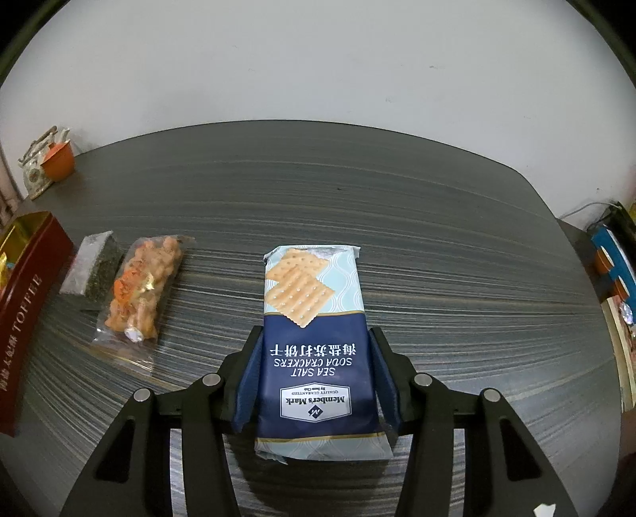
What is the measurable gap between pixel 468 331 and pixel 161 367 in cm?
19.5

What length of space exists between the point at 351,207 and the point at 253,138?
18.7cm

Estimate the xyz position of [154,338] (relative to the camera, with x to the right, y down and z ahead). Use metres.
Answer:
(-0.094, 0.040, 0.117)

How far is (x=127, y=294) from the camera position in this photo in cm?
11.5

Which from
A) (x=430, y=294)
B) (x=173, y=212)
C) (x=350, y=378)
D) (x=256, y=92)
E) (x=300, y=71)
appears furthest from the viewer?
(x=256, y=92)

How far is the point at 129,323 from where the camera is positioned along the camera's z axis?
4.20 inches

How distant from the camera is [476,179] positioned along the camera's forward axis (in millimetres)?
268

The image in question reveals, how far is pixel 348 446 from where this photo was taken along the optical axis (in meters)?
0.07

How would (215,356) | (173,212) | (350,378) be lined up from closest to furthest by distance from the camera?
(350,378)
(215,356)
(173,212)

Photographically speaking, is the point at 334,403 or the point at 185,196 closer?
the point at 334,403

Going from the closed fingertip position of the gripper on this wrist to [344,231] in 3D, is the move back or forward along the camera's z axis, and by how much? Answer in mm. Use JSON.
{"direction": "forward", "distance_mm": 58}

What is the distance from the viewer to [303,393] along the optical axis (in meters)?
0.09

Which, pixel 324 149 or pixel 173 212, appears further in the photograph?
pixel 324 149

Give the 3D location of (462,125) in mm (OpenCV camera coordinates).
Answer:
(241, -237, 298)

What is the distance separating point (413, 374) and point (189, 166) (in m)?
0.30

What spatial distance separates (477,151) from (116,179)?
1.885ft

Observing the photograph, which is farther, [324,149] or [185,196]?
[324,149]

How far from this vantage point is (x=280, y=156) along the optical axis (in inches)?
10.04

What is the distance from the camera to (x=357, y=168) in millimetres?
247

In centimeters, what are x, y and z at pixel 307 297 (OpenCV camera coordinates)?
(-0.4, 1.3, 11.7)

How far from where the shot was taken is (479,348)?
0.13 m

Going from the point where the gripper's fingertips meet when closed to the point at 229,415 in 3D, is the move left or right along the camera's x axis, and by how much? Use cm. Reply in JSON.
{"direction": "left", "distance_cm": 2.6}

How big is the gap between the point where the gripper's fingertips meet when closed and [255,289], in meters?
0.05

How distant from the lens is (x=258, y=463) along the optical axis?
91 millimetres

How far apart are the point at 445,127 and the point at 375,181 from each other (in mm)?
221

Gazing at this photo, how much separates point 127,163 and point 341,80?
1.127 feet

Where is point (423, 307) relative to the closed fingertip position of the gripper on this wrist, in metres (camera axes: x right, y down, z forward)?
(0.070, -0.012, 0.021)
